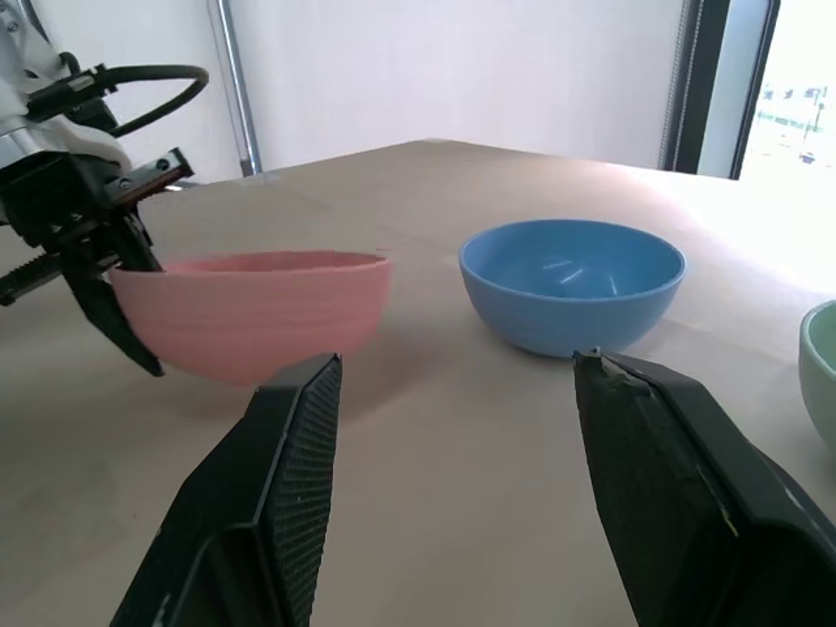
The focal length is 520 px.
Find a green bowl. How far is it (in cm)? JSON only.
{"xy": [811, 352], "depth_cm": 21.1}
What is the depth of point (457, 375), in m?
0.302
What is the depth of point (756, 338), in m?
0.317
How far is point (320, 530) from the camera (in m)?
0.078
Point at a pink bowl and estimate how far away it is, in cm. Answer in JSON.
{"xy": [184, 320], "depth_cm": 23.5}
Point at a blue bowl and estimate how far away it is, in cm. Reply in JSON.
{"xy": [562, 288], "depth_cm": 35.9}
